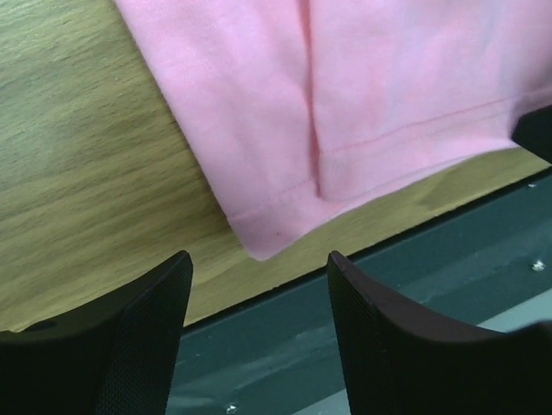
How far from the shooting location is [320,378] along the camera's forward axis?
9.94 inches

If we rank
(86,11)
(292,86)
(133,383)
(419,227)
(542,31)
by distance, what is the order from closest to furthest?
(133,383) → (86,11) → (292,86) → (542,31) → (419,227)

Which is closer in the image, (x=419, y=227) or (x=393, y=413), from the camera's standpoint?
(x=393, y=413)

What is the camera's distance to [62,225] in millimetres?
138

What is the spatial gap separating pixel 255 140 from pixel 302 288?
0.311 ft

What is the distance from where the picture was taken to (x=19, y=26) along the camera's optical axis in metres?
0.103

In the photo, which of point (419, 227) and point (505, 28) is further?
point (419, 227)

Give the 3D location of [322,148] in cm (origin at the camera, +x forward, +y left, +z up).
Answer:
(14.9, -1.9, 2.4)

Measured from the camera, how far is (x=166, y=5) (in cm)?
11.2

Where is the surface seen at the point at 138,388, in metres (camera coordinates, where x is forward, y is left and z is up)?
(0.089, 0.035, -0.046)

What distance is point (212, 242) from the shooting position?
165 mm

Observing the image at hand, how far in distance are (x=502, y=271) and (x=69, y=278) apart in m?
0.272

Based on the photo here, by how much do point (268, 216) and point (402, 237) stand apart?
3.57 inches

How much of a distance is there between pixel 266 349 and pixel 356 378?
13.4 cm

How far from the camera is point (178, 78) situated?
0.406ft

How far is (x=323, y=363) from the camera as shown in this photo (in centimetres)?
24.4

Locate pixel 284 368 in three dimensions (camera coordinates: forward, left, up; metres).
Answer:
(0.232, -0.006, -0.106)

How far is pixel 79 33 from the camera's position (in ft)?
0.356

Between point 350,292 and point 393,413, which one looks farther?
point 350,292

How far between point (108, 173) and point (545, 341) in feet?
0.445

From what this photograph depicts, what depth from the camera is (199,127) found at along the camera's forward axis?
135 mm

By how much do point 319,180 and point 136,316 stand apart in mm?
98

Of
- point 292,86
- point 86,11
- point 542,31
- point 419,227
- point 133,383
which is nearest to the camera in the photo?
point 133,383
